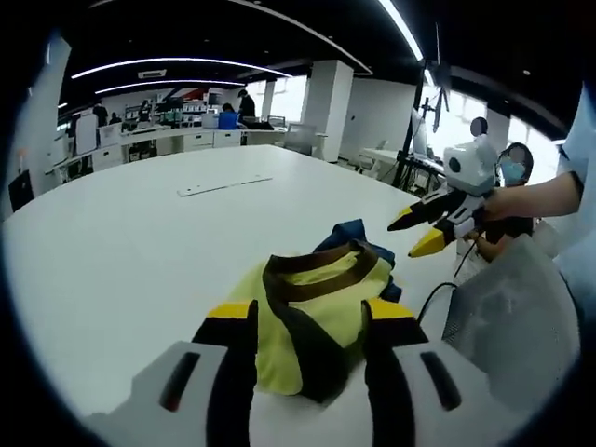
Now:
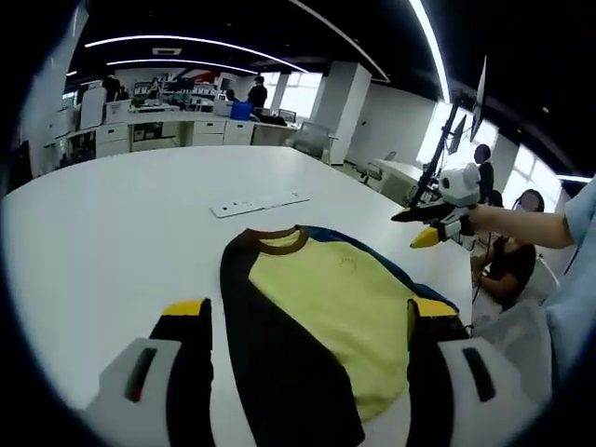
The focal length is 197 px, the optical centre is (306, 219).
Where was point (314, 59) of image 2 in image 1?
[295, 62]
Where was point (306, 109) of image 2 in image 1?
[296, 112]
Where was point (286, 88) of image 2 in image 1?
[274, 95]
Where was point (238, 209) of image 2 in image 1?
[202, 189]
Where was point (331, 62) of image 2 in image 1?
[312, 63]
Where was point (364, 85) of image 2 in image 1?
[347, 80]
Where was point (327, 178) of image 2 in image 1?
[298, 163]
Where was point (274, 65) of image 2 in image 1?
[259, 74]
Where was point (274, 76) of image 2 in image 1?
[260, 85]
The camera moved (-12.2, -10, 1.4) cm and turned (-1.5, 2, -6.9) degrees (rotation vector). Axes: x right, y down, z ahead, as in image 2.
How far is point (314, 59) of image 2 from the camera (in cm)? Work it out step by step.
Same point in image 1: (295, 62)
Lens distortion: too large to triangulate
Depth by eye ≈ 383.2 cm
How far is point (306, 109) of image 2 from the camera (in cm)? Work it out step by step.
Same point in image 1: (296, 112)
Lens distortion: too large to triangulate
Depth by eye ≈ 496.3 cm
